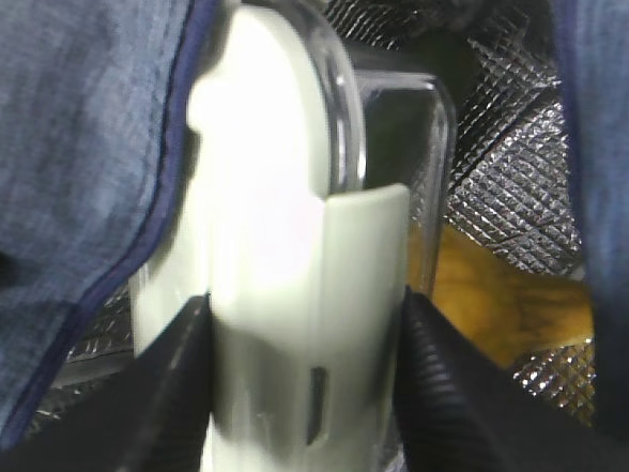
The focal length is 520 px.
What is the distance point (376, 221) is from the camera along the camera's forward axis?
0.303ft

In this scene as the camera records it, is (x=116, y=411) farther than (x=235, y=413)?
No

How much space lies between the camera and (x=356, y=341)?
9.7cm

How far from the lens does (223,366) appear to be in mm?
106

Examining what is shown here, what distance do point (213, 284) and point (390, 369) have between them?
0.040 m

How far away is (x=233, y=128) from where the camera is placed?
94 millimetres

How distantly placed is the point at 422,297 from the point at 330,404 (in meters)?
0.031

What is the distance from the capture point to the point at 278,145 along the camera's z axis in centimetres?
8.9

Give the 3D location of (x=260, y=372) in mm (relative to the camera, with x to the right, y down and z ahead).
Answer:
(-10, 26, 100)

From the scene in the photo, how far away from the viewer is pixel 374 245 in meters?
0.093

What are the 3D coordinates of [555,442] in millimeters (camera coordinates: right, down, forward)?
(30, 26, 67)

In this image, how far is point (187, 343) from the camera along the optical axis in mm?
94

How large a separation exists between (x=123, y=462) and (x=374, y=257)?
0.167ft

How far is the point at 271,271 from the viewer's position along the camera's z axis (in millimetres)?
94

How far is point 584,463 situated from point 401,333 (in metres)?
0.048

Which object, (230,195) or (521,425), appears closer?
(521,425)

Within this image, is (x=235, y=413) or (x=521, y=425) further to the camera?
(x=235, y=413)

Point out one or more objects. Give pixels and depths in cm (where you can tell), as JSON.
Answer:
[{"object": "yellow pear", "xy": [501, 298]}, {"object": "box", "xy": [277, 197], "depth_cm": 9.1}]
